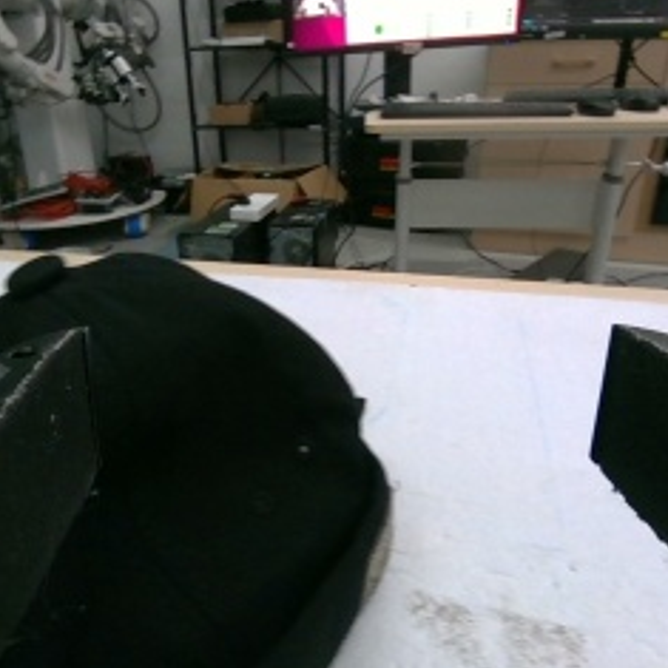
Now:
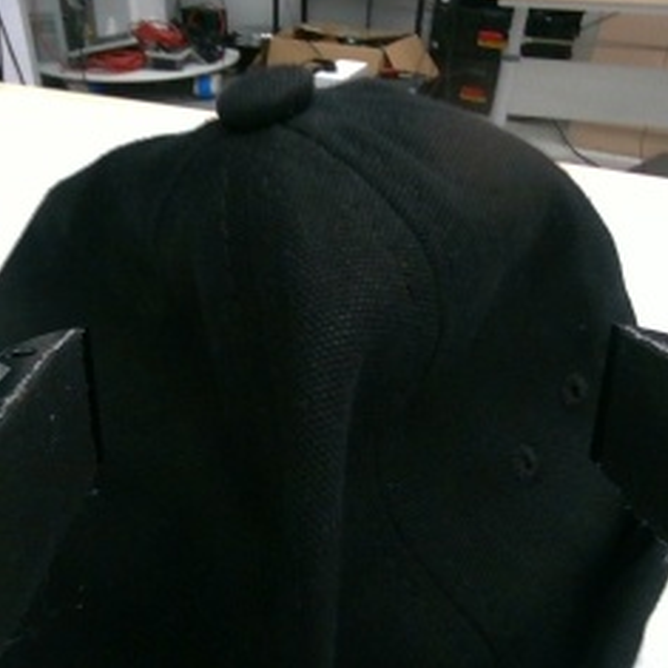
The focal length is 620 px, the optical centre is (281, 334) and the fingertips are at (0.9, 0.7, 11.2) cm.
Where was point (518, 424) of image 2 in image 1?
[256, 476]
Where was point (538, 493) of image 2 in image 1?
[273, 523]
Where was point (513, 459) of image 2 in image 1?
[252, 500]
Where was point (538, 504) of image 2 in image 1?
[272, 531]
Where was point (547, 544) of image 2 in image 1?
[274, 560]
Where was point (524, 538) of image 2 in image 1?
[256, 558]
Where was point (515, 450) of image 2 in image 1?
[254, 494]
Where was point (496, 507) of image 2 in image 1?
[232, 537]
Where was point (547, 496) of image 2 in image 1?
[280, 525]
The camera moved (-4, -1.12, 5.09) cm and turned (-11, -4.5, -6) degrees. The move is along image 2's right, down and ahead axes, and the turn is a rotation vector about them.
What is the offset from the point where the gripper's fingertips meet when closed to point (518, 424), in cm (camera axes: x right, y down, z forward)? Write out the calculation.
Match in image 1: (256, 476)
Lens distortion: small
Without the rotation = (256, 476) rotated by (11, 4.5, 6) degrees = (297, 354)
Parallax in x = 297 − 518 = -221 px
Pixels from centre = 297 − 281 = 16 px
Depth = (focal length × move right − pixels from centre × move ahead) ÷ parallax = (620 × (-4) − 16 × 5.09) ÷ (-221) = (-2480 − 81.44) ÷ (-221) = -2561.44 ÷ (-221) = 11.6 cm
Right of the camera = (x − centre x) × depth ÷ focal length = (518 − 281) × 11.6 ÷ 620 = 4.4 cm
Down from the camera = (y − centre y) × depth ÷ focal length = (424 − 334) × 11.6 ÷ 620 = 1.7 cm
From the fingertips = (right, down, depth) − fingertips = (4.4, 1.7, 11.6) − (0.9, 0.7, 11.2) = (3.5, 1.0, 0.4) cm
Between the fingers? maybe
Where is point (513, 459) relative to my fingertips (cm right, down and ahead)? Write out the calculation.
Match in image 1: (252, 500)
Lens distortion: small
Without the rotation = (252, 500) rotated by (11, 4.5, 6) degrees = (290, 376)
Parallax in x = 290 − 513 = -223 px
Pixels from centre = 290 − 281 = 9 px
Depth = (focal length × move right − pixels from centre × move ahead) ÷ parallax = (620 × (-4) − 9 × 5.09) ÷ (-223) = (-2480 − 45.81) ÷ (-223) = -2525.81 ÷ (-223) = 11.3 cm
Right of the camera = (x − centre x) × depth ÷ focal length = (513 − 281) × 11.3 ÷ 620 = 4.2 cm
Down from the camera = (y − centre y) × depth ÷ focal length = (459 − 334) × 11.3 ÷ 620 = 2.3 cm
From the fingertips = (right, down, depth) − fingertips = (4.2, 2.3, 11.3) − (0.9, 0.7, 11.2) = (3.3, 1.6, 0.1) cm
Between the fingers? maybe
